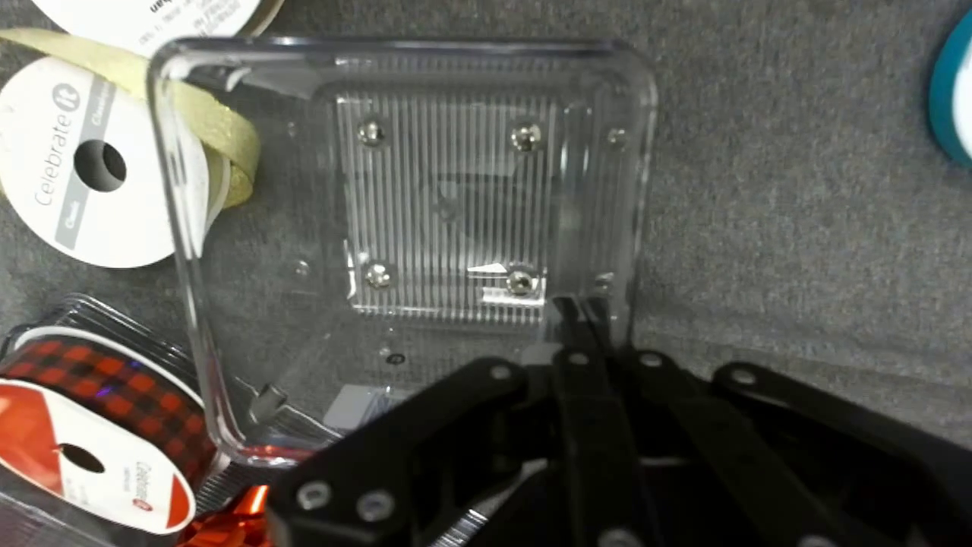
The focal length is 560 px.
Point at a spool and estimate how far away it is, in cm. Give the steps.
Location: (79, 156)
Edges: (62, 61), (94, 264)
Apparent span = √((94 − 62)² + (264 − 61)²) = 206 px
True span ≈ 7.8 cm
Depth = focal length × true span / apparent span = 560 × 7.8 / 206 = 21.2 cm
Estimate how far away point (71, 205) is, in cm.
22.2
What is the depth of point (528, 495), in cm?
8.9
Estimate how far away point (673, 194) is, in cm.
23.3
